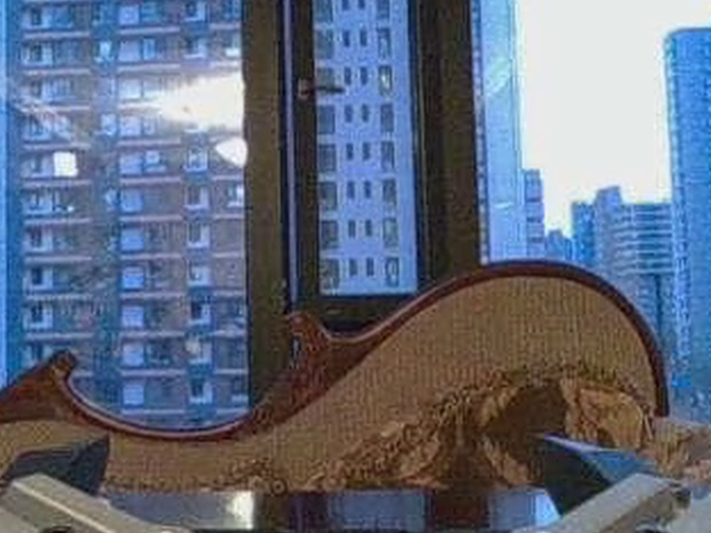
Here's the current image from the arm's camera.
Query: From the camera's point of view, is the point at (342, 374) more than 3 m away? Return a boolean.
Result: false
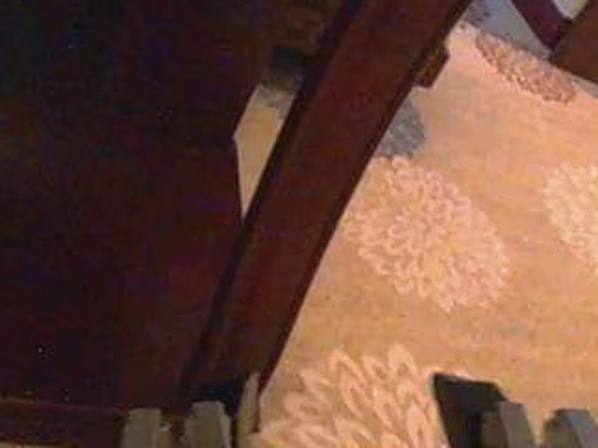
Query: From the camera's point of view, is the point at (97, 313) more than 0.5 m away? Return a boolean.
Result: true
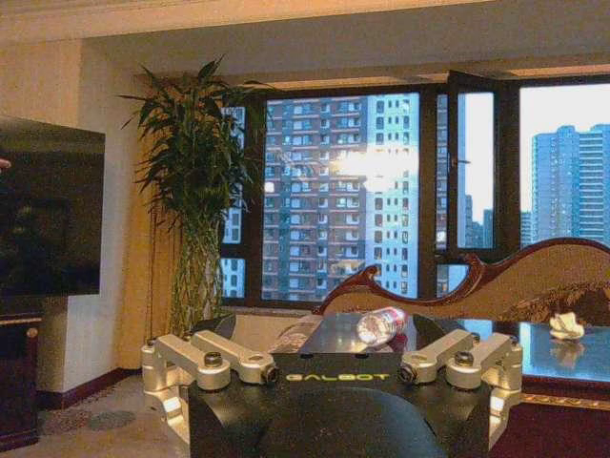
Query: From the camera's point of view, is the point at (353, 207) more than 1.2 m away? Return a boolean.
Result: true
